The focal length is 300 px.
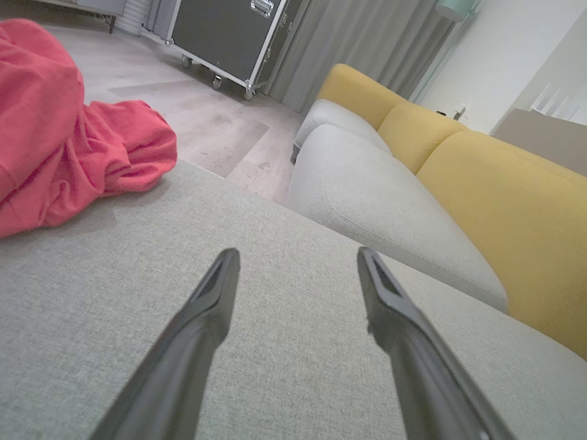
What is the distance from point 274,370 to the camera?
7.93 inches

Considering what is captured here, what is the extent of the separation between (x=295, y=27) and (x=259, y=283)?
3588 millimetres

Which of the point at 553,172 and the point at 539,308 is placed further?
the point at 553,172

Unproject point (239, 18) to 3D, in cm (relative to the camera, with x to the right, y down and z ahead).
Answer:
(-39.4, -148.6, 224.0)

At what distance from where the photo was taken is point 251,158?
161.4 cm

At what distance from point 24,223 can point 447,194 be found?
138.8 centimetres

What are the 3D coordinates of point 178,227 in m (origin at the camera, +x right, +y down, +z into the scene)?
(-0.107, 0.007, 0.280)

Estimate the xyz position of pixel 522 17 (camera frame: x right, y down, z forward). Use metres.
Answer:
(1.536, -1.365, 1.963)

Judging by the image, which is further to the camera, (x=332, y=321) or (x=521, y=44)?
(x=521, y=44)

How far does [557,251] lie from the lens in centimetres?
72.0

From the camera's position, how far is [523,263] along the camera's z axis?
2.595 ft

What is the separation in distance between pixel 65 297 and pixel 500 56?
265.4cm

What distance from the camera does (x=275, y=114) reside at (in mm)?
2802

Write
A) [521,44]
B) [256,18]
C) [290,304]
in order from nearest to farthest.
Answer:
[290,304] < [521,44] < [256,18]

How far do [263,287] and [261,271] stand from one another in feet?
0.064

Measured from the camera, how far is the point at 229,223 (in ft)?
1.062

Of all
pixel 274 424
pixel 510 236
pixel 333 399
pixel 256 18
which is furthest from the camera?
pixel 256 18

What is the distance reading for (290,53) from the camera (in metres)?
3.316

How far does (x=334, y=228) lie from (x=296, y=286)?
369mm

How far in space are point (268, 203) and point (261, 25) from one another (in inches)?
91.38

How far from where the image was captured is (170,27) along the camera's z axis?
228.9cm

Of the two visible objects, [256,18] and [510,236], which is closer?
[510,236]

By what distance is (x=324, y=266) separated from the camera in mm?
338
